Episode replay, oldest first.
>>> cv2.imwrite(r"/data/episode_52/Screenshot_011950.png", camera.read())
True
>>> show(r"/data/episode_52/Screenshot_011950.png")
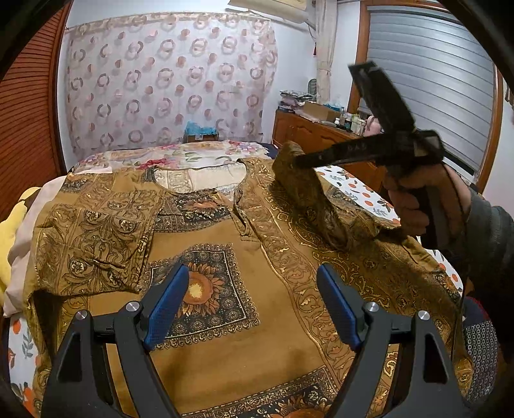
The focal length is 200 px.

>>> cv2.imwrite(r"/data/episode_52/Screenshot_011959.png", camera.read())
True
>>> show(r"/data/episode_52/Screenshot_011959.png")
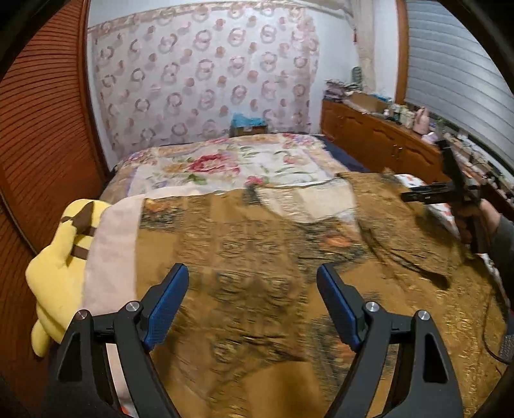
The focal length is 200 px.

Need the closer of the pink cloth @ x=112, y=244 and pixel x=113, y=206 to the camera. pink cloth @ x=112, y=244
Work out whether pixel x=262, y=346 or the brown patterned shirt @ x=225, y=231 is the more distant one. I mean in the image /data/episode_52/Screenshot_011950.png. brown patterned shirt @ x=225, y=231
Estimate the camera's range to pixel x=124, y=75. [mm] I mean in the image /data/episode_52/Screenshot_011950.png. 1197
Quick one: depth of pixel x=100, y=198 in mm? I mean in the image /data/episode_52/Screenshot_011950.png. 228
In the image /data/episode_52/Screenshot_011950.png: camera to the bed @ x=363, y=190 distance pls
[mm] 410
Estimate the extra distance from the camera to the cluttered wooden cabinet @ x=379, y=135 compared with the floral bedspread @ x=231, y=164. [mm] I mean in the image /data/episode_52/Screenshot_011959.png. 285
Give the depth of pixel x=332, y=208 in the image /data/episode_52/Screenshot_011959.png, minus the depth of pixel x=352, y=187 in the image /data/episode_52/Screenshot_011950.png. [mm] -116
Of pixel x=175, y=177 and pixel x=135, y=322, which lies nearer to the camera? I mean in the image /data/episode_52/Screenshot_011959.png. pixel x=135, y=322
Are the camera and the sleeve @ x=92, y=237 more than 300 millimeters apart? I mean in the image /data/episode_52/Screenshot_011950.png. No.
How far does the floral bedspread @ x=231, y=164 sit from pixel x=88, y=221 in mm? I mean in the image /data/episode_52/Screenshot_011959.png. 774
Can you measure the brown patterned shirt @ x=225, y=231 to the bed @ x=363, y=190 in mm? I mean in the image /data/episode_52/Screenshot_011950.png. 349
